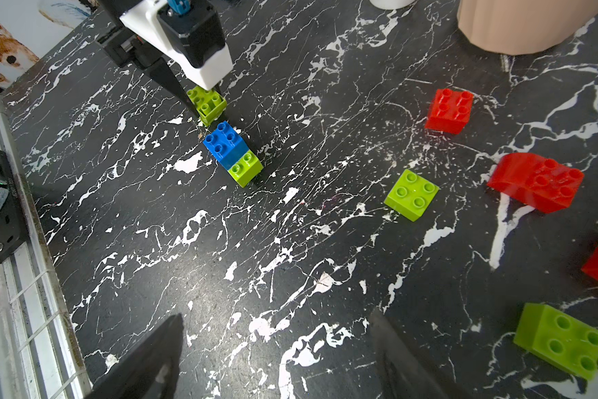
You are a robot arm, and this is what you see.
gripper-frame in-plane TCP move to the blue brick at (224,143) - 0.05 metres to the left, 0.03 metres up
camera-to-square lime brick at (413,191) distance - 0.21 metres
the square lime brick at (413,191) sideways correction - 0.12 metres to the right
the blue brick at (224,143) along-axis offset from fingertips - 0.16 metres
